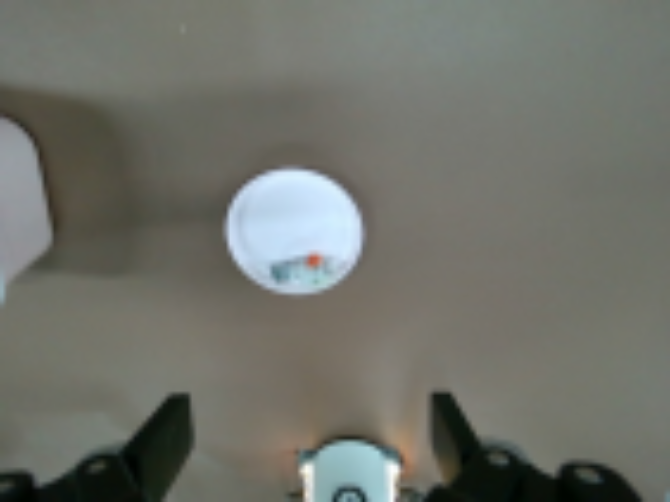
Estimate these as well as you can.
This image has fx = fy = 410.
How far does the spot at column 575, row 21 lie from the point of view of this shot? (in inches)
The camera is 17.6 inches from the spot at column 575, row 21.
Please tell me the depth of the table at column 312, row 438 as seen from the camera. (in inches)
I'd say 29.0 inches.
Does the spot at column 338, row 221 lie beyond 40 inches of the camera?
No
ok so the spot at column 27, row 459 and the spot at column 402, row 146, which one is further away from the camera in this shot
The spot at column 27, row 459 sits farther back.
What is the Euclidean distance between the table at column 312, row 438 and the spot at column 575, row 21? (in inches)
The distance is about 28.9 inches.
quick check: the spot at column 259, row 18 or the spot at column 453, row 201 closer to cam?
Going with the spot at column 259, row 18.
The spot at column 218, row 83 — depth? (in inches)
Its depth is about 19.0 inches.
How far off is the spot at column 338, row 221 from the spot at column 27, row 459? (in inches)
Roughly 30.8 inches in a straight line.
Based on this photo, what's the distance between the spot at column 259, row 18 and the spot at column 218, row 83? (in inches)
About 3.4 inches apart.
